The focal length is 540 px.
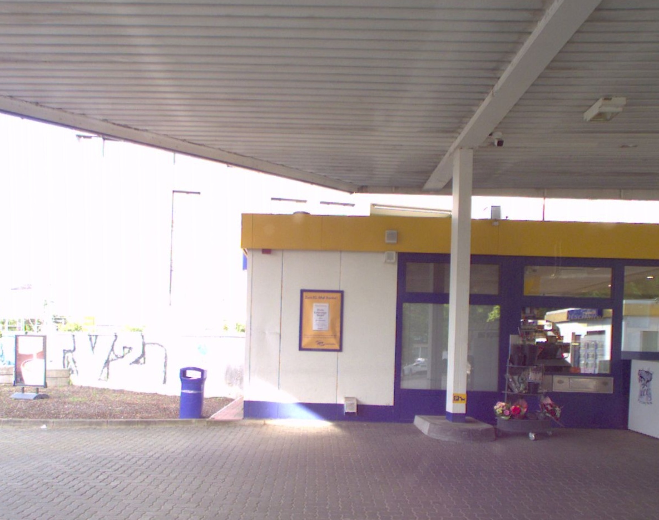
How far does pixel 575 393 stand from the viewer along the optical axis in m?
9.35

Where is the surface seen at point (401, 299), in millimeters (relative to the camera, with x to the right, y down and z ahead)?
(1219, 683, 9497)

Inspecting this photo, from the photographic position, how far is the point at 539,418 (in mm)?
8135

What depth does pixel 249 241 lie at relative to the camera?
9.40 m

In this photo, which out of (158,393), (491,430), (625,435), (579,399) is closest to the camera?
(491,430)

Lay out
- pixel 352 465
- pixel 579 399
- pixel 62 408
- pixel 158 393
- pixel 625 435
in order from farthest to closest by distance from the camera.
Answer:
pixel 158 393, pixel 62 408, pixel 579 399, pixel 625 435, pixel 352 465

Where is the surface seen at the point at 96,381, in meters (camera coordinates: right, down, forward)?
(-7.74, 3.92, 16.93)

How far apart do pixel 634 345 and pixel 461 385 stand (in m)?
4.09

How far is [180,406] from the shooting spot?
37.0ft

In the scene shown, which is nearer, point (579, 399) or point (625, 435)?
point (625, 435)

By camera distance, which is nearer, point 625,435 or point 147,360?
point 625,435

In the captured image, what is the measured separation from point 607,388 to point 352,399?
4.35 m

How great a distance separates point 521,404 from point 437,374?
1447mm

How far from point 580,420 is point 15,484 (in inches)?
341

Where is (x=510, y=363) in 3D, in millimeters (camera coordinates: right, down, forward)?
(2772, 1592, 8420)

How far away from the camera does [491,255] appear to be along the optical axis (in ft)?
31.7

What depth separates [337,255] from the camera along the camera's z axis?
956cm

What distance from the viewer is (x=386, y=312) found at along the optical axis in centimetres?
945

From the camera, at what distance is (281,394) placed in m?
9.09

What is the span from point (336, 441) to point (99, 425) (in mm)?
4355

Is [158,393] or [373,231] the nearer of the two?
[373,231]

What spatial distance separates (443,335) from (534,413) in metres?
2.00

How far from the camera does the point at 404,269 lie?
31.4 ft
